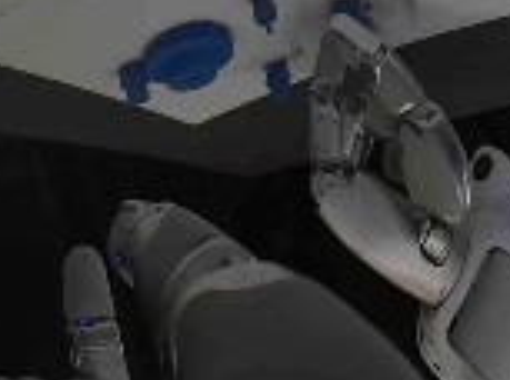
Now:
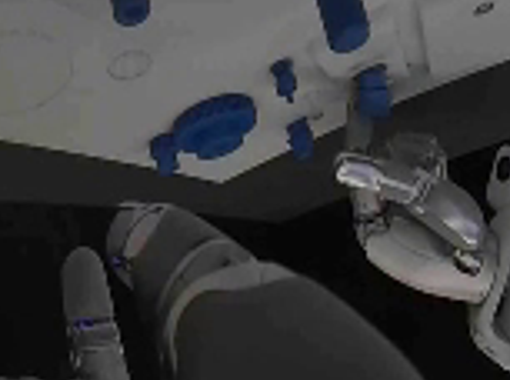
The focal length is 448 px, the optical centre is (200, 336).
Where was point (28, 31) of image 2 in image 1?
out of view
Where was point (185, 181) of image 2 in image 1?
[156, 120]
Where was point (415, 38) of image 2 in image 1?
out of view
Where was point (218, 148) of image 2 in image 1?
[190, 81]
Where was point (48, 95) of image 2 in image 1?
[10, 3]
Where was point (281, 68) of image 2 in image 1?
out of view
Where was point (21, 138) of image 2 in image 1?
out of view
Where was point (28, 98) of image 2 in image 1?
out of view
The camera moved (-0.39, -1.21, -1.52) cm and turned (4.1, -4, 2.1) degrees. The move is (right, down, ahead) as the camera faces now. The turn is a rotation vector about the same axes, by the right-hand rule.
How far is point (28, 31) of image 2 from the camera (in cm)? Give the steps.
In image 1: out of view, so can't triangulate
Estimated depth ~ 16.6 cm
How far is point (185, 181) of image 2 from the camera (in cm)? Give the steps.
In image 1: (156, 120)
Lens distortion: too large to triangulate
Estimated depth ~ 45.5 cm
